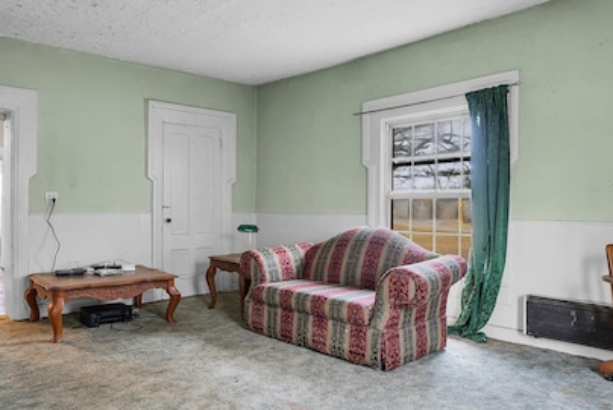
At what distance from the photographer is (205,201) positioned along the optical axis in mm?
5666

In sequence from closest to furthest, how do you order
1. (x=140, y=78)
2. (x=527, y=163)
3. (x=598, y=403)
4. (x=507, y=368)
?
1. (x=598, y=403)
2. (x=507, y=368)
3. (x=527, y=163)
4. (x=140, y=78)

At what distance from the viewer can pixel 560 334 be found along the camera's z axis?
3.75m

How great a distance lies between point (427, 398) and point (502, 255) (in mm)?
1616

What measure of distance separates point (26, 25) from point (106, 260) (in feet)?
7.46

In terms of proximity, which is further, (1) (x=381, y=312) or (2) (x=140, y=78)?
(2) (x=140, y=78)

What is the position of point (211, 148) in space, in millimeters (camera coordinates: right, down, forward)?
(-1136, -670, 5719)

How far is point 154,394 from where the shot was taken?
2635 millimetres

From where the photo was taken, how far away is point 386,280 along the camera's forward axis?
321 cm

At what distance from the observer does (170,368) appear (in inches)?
121

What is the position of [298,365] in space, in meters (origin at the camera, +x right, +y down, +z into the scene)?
(-0.07, 1.07, 3.25)

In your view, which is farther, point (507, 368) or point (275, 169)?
point (275, 169)

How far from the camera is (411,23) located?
4176mm

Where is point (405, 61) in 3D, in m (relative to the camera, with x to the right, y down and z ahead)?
(0.89, -1.32, 4.73)

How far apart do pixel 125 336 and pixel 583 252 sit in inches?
137

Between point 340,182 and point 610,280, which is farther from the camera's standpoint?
point 340,182

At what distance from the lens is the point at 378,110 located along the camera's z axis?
4904mm

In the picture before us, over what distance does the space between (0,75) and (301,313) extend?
3362mm

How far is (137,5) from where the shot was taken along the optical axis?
11.8 feet

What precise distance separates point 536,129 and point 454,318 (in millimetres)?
1655

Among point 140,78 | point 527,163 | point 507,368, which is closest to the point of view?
point 507,368

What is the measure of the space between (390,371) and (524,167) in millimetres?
1911

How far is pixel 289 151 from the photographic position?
5778 mm
